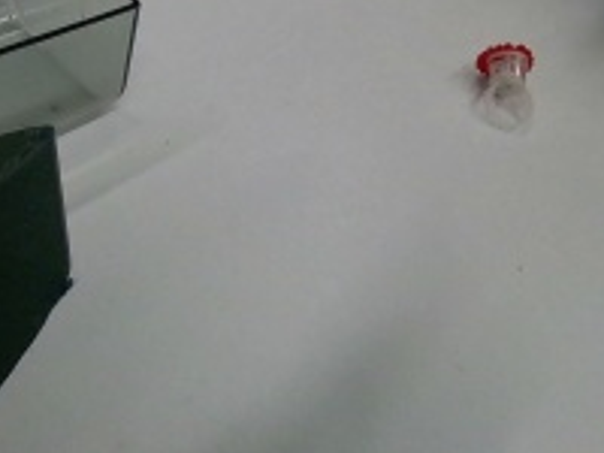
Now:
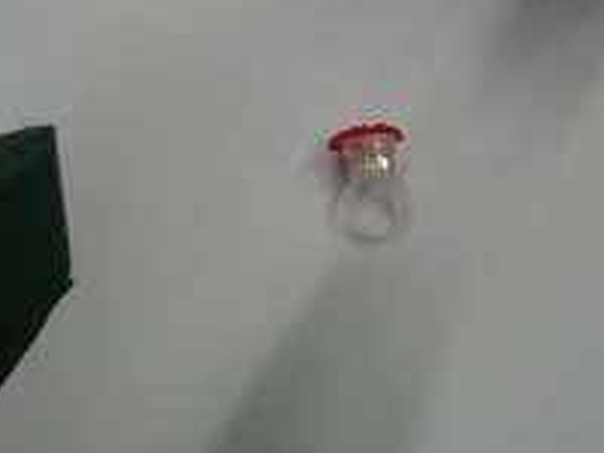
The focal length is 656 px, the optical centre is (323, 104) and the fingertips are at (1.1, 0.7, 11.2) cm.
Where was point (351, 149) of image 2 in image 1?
[495, 61]
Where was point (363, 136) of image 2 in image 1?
[506, 51]
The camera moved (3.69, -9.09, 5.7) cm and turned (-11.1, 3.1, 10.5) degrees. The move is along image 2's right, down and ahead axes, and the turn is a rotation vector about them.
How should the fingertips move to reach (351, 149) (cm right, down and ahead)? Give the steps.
In image 1: (495, 61)
Lens distortion: small
With the camera's turn undone = (495, 61) rotated by (11.1, -3.1, -10.5) degrees = (440, -97)
Parallax in y = -97 − 149 = -246 px
Pixels from centre = -97 − 104 = -201 px
Depth = (focal length × move down − pixels from centre × move ahead) ÷ parallax = (656 × (-9.09) − (-201) × 5.7) ÷ (-246) = (-5963.04 − (-1145.7)) ÷ (-246) = -4817.34 ÷ (-246) = 19.6 cm
Right of the camera = (x − centre x) × depth ÷ focal length = (351 − 323) × 19.6 ÷ 656 = 0.8 cm
Down from the camera = (y − centre y) × depth ÷ focal length = (149 − 104) × 19.6 ÷ 656 = 1.3 cm
From the fingertips = (right, down, depth) − fingertips = (0.8, 1.3, 19.6) − (1.1, 0.7, 11.2) = (-0.3, 0.6, 8.4) cm
Between the fingers? no
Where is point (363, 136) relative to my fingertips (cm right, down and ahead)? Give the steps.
In image 1: (506, 51)
Lens distortion: small
With the camera's turn undone = (506, 51) rotated by (11.1, -3.1, -10.5) degrees = (450, -109)
Parallax in y = -109 − 136 = -245 px
Pixels from centre = -109 − 104 = -213 px
Depth = (focal length × move down − pixels from centre × move ahead) ÷ parallax = (656 × (-9.09) − (-213) × 5.7) ÷ (-245) = (-5963.04 − (-1214.1)) ÷ (-245) = -4748.94 ÷ (-245) = 19.4 cm
Right of the camera = (x − centre x) × depth ÷ focal length = (363 − 323) × 19.4 ÷ 656 = 1.2 cm
Down from the camera = (y − centre y) × depth ÷ focal length = (136 − 104) × 19.4 ÷ 656 = 0.9 cm
From the fingertips = (right, down, depth) − fingertips = (1.2, 0.9, 19.4) − (1.1, 0.7, 11.2) = (0.1, 0.2, 8.2) cm
Between the fingers? no
